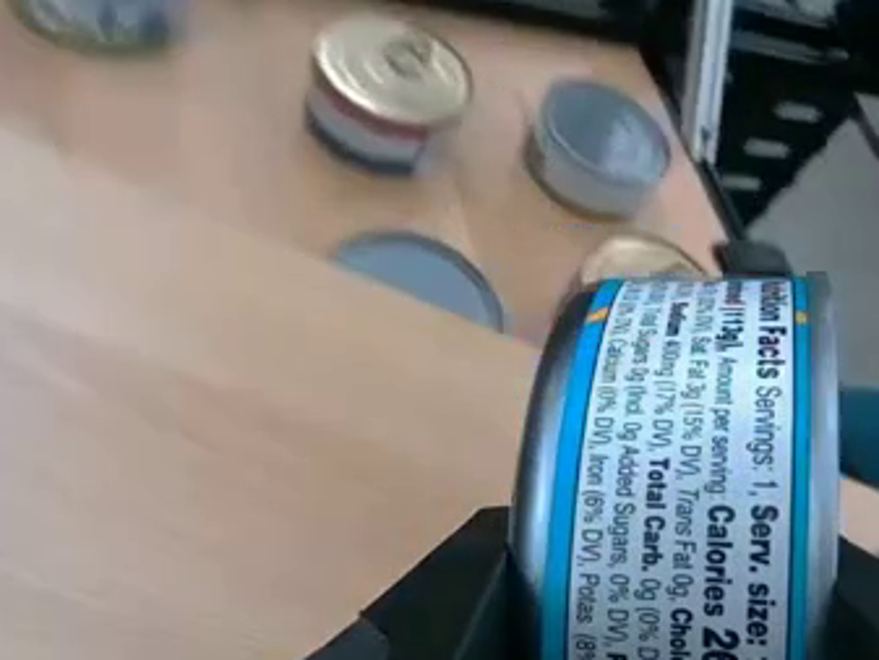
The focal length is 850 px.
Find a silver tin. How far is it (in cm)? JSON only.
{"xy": [598, 150], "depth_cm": 50.6}
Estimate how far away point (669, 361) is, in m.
0.10
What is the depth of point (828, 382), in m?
0.09
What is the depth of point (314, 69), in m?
0.44
